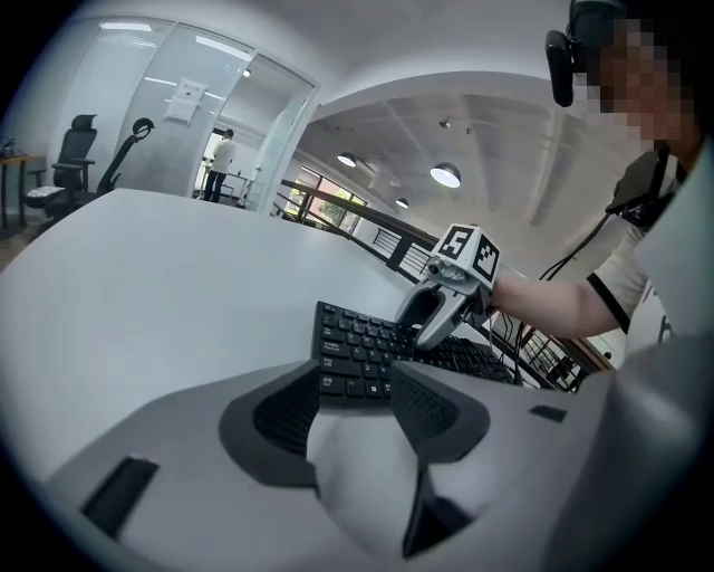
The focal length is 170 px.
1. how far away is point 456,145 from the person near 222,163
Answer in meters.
Approximately 5.22 metres
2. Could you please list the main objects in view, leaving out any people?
There is a keyboard on a table, grippers, an office chair, glass partitions, a railing and hanging ceiling lamps.
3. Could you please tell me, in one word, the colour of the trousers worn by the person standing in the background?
Black
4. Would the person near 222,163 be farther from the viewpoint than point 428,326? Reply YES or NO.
YES
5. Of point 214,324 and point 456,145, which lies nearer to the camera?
Point 214,324
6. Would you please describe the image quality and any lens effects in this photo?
The photo has strong fisheye distortion with dark corners, and a face at the upper right is pixelated.
